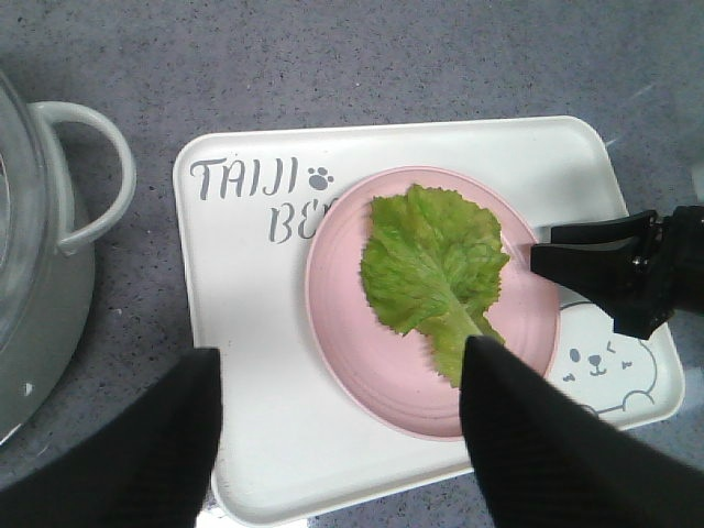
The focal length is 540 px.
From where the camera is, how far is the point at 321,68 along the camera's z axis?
44.7 centimetres

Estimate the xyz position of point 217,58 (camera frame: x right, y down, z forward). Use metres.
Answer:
(-0.092, -0.140, 0.422)

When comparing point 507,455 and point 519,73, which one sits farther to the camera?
point 519,73

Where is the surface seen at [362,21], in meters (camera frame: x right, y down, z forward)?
(0.022, -0.189, 0.472)

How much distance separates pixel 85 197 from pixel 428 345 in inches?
10.20

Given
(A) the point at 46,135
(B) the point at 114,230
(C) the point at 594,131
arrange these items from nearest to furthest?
1. (A) the point at 46,135
2. (B) the point at 114,230
3. (C) the point at 594,131

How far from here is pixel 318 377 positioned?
1.212 ft

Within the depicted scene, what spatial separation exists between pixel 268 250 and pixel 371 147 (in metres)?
0.121

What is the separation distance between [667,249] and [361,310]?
0.662 ft

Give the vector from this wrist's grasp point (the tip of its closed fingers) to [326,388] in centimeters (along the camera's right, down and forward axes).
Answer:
(-0.8, 7.1, 24.8)

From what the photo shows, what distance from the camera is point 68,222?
247 millimetres

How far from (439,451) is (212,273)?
0.198 meters

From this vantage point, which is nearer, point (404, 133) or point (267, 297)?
point (267, 297)

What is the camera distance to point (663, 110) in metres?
0.541

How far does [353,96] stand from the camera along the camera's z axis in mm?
448

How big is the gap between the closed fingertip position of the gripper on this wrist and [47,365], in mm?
210

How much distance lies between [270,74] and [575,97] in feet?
0.953

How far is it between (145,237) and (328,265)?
0.415 ft

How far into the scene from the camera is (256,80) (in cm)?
42.6

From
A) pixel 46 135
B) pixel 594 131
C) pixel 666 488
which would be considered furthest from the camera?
pixel 594 131

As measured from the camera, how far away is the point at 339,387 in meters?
0.371

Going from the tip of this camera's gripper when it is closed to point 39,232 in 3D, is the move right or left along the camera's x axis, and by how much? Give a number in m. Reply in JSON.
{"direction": "left", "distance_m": 0.124}

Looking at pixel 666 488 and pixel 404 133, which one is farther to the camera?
pixel 404 133

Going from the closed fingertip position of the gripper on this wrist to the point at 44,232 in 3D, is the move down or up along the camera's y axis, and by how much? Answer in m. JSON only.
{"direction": "up", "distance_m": 0.033}

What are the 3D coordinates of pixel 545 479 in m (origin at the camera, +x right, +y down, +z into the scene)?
(0.030, 0.035, 0.080)

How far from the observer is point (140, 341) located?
0.347 m

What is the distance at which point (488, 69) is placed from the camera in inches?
19.53
